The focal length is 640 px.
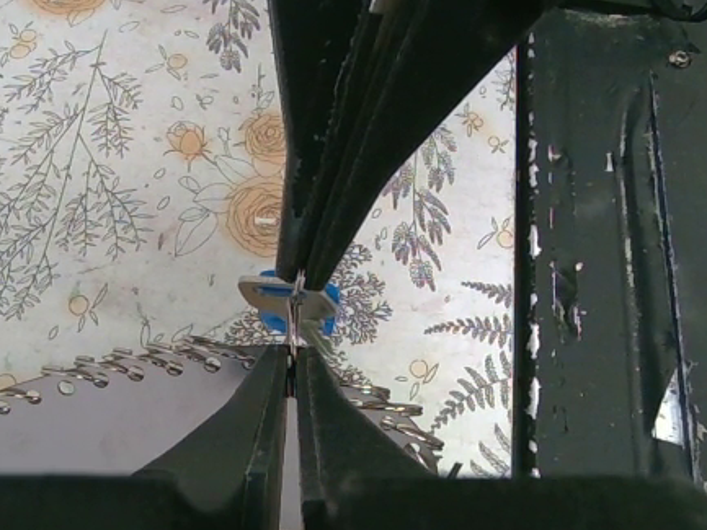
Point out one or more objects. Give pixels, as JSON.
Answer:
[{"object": "blue key", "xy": [322, 309]}]

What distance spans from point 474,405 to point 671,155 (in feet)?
0.523

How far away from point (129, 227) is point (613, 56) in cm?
25.4

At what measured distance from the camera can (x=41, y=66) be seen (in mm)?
295

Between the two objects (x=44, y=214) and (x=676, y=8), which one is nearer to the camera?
(x=44, y=214)

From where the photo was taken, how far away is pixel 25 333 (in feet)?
0.787

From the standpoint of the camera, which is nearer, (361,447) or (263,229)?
(361,447)

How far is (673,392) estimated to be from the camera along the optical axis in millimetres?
261

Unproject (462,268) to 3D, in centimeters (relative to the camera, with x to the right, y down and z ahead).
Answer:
(4.6, 0.2, 27.6)

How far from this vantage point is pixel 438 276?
0.273 metres

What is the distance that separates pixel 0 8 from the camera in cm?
30.6

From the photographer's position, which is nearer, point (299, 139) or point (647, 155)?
point (299, 139)

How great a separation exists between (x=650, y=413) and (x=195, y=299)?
0.613 feet

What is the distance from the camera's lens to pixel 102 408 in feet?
0.512

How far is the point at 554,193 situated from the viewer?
11.68 inches

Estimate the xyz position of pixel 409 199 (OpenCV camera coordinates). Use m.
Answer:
(0.024, -0.029, 0.287)

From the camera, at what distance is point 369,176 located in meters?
0.116

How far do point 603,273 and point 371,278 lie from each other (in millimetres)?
101
